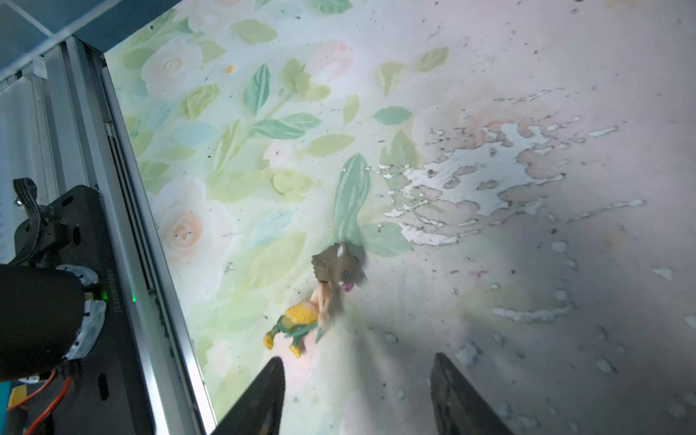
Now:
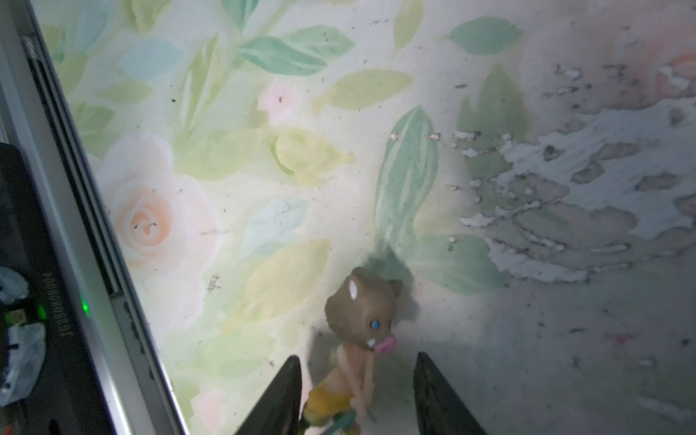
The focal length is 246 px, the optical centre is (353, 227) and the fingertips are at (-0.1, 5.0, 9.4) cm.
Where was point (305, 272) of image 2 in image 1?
[290, 253]
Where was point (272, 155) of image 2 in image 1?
[271, 184]
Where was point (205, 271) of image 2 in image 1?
[223, 260]
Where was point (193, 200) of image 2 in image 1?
[218, 215]
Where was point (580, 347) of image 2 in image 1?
[457, 281]
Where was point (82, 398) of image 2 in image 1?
[125, 357]
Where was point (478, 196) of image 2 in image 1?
[393, 199]
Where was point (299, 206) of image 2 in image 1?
[287, 214]
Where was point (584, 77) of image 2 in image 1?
[445, 134]
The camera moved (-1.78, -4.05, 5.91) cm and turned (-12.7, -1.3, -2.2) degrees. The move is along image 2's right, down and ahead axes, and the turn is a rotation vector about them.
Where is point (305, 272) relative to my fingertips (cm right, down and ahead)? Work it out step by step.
Match in image 1: (290, 253)
Lens distortion: small
With the camera's turn undone = (290, 253) rotated by (12.7, 1.3, 2.2) degrees = (296, 196)
Shift in y = 196 - 272 = -76 px
Pixels from centre = 196 - 227 = -31 px
Depth = (focal length * move down - pixels from centre * move ahead) / shift = (246 * (-4.05) - (-31) * 5.91) / (-76) = (-996.3 - (-183.21)) / (-76) = -813.09 / (-76) = 10.7 cm
Right of the camera ≈ -2.1 cm
Down from the camera ≈ 1.8 cm
From the fingertips = (right, down, depth) - fingertips = (-2.1, 1.8, 10.7) - (-0.1, 5.0, 9.4) = (-2.0, -3.2, 1.3) cm
Between the fingers? no
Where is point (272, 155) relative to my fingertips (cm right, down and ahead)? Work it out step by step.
Match in image 1: (271, 184)
Lens distortion: small
With the camera's turn undone = (271, 184) rotated by (12.7, 1.3, 2.2) degrees = (275, 122)
Shift in y = 122 - 155 = -33 px
Pixels from centre = 122 - 227 = -105 px
Depth = (focal length * move down - pixels from centre * move ahead) / shift = (246 * (-4.05) - (-105) * 5.91) / (-33) = (-996.3 - (-620.55)) / (-33) = -375.75 / (-33) = 11.4 cm
Right of the camera ≈ -3.8 cm
Down from the camera ≈ -3.1 cm
From the fingertips = (right, down, depth) - fingertips = (-3.8, -3.1, 11.4) - (-0.1, 5.0, 9.4) = (-3.7, -8.1, 2.0) cm
Between the fingers? no
